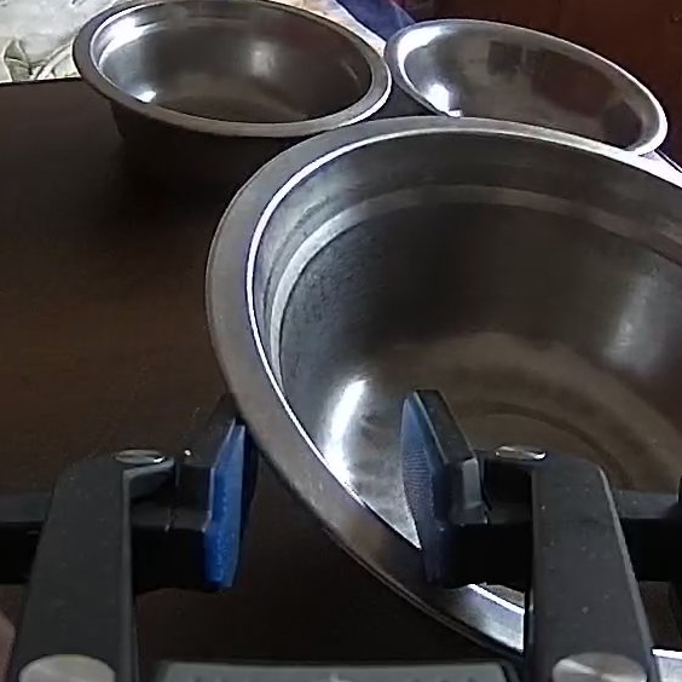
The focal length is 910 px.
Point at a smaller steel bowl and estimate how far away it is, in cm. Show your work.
Pixel: (454, 63)
Edges: (386, 51), (662, 108)
Size in the image = √((662 − 386)² + (108 − 51)²) = 282 px
True size ≈ 13.6 cm
Depth = focal length × true size ÷ size in the image = 910 × 13.6 ÷ 282 = 43.9 cm
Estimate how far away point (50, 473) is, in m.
0.24
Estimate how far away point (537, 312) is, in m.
0.24
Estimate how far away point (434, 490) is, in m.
0.11
